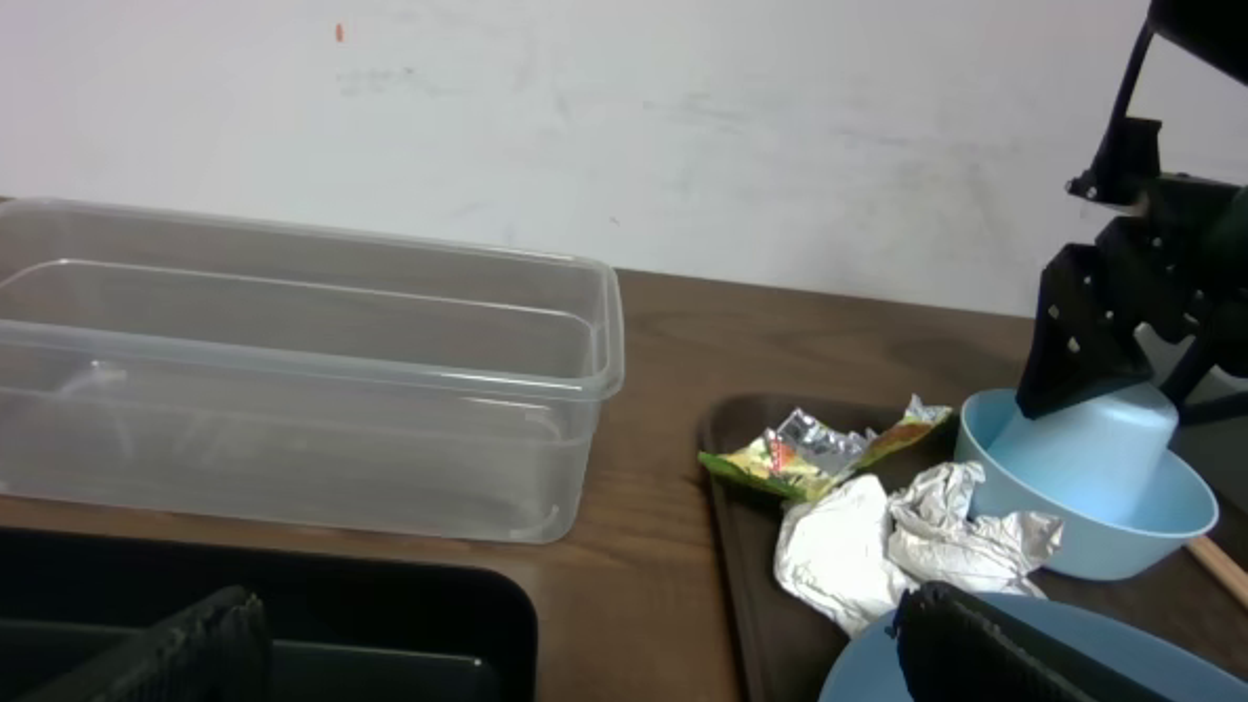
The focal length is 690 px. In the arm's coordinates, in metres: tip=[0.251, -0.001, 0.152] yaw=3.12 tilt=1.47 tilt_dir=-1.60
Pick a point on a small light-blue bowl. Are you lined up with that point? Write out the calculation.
Small light-blue bowl: pixel (1110, 549)
Spot straight below the gripper: below the image
Offset right in the image ~ 0.270 m
Offset up in the image ~ 0.168 m
Image right, in the arm's axes = (cos(yaw), sin(yaw)) = (cos(3.12), sin(3.12)) = (-1.000, 0.022)
Image up, in the arm's axes = (-sin(yaw), cos(yaw)) = (-0.022, -1.000)
Move = offset right * image right + offset up * image up = 0.270 * (-1.000, 0.022) + 0.168 * (-0.022, -1.000) = (-0.274, -0.162) m
New position = tip + move = (0.251, -0.001) + (-0.274, -0.162) = (-0.023, -0.163) m
Distance to move = sqrt((-0.274)**2 + (-0.162)**2) = 0.318 m
Lined up (within 0.02 m)? 0.318 >= 0.02, so no
